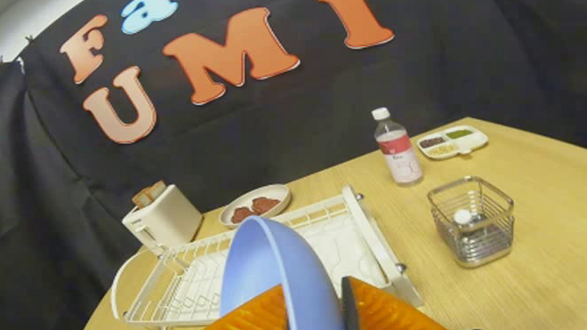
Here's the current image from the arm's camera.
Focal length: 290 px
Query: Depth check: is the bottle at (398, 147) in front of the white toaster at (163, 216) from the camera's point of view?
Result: Yes.
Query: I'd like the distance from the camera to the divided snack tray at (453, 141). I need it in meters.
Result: Approximately 0.589 meters.
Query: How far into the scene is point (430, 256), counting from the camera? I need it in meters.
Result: Approximately 0.320 meters.
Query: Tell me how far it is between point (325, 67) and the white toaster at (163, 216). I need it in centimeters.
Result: Approximately 62.5 centimeters.
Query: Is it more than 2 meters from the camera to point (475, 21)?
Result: No.
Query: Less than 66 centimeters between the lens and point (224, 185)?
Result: No.
